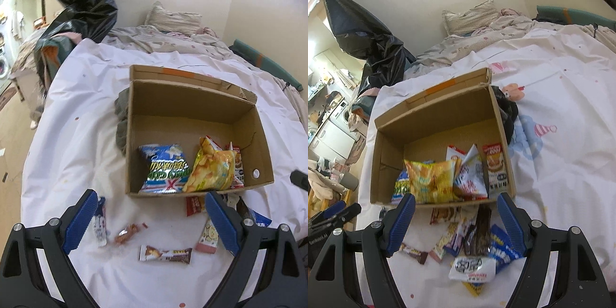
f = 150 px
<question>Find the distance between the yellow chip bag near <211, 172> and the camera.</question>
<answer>20.6 cm</answer>
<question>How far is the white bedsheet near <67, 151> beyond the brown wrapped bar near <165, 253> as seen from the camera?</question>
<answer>8.9 cm</answer>
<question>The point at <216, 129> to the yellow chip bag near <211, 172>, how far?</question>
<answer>18.0 cm</answer>
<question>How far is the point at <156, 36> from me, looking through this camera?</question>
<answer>83.2 cm</answer>
